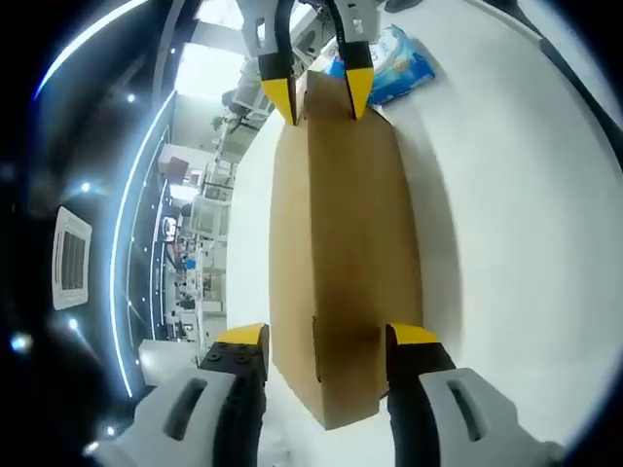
[request] Need the farther of the surface at (325, 152) and the surface at (209, 201) from the camera. Tell me briefly.
[reply] The surface at (209, 201).
[request] Work out whether the surface at (343, 140) or the surface at (186, 317) is the more distant one. Answer in a sentence.
[reply] It's the surface at (186, 317).
[request] What is the distance between the camera and the surface at (183, 214)? Tell me briefly.
[reply] 2.77 m from the camera.
